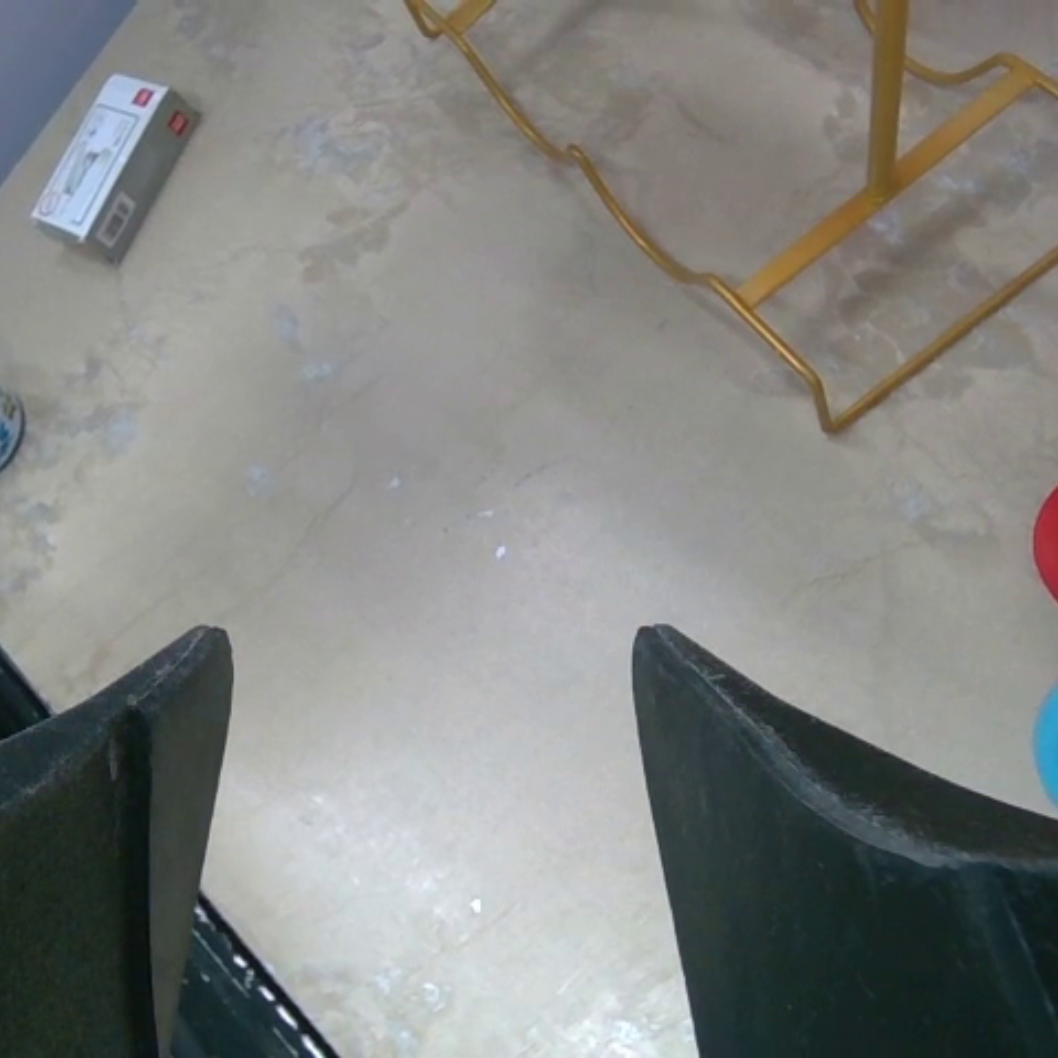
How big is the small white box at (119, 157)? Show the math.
Real size ~ 11.3 cm
Endpoints: (73, 243), (160, 85)
Apparent size = sqrt((160 - 73)**2 + (243 - 85)**2) = 180 px
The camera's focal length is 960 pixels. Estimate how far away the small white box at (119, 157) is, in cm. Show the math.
Depth = focal length * real size / apparent size = 960 * 11.3 / 180 = 60.3 cm
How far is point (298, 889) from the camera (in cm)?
47.0
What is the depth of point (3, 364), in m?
0.634
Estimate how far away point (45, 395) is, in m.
0.614
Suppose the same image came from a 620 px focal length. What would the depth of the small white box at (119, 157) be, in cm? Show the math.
Depth = focal length * real size / apparent size = 620 * 11.3 / 180 = 38.9 cm
